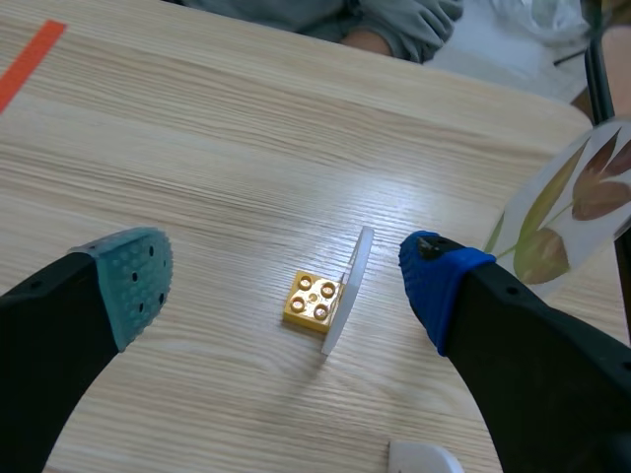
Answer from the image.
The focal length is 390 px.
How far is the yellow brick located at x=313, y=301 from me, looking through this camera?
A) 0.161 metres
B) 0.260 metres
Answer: B) 0.260 metres
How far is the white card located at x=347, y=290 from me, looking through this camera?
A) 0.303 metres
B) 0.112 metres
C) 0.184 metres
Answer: C) 0.184 metres
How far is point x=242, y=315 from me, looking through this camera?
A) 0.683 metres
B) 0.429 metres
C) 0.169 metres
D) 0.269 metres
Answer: D) 0.269 metres
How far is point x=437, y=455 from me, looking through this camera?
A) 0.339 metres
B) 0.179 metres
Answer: B) 0.179 metres
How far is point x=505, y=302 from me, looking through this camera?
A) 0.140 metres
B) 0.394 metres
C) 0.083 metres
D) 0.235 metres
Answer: C) 0.083 metres
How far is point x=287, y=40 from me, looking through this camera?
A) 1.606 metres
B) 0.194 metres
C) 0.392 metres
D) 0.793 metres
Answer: C) 0.392 metres
